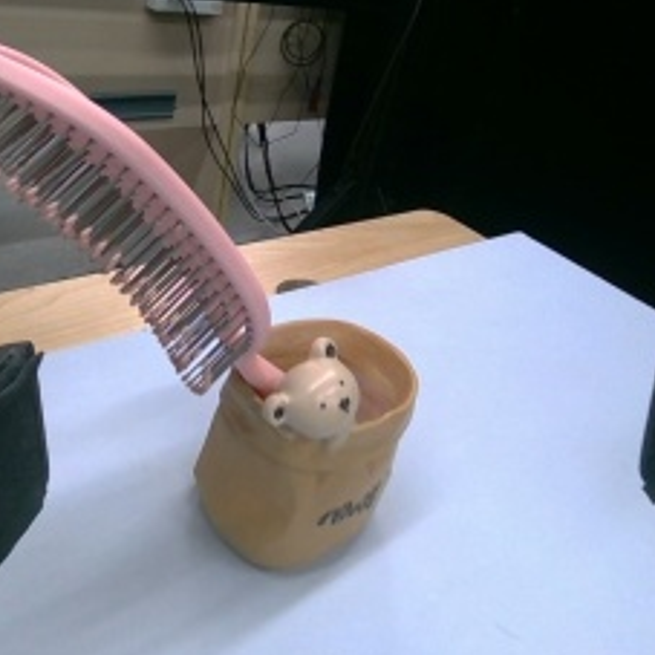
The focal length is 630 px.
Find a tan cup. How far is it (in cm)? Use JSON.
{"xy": [292, 489], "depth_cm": 23.1}
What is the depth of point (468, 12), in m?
1.343
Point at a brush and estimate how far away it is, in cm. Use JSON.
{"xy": [10, 119], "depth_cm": 14.5}
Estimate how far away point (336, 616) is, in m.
0.246
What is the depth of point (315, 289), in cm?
44.9
